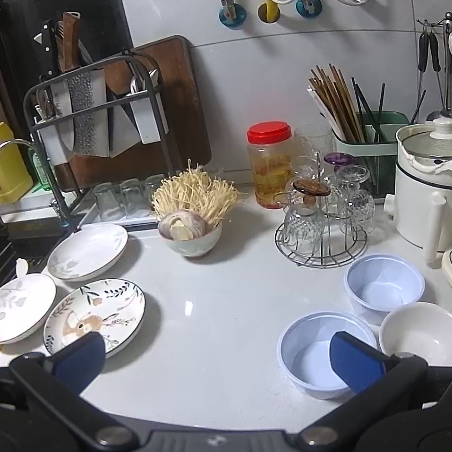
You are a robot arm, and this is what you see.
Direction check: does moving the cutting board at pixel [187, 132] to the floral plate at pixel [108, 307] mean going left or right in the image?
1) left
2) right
1
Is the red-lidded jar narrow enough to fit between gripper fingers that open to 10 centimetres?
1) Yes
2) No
1
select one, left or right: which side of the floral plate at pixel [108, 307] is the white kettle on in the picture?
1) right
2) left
1
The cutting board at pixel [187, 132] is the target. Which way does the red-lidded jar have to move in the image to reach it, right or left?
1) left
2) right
1
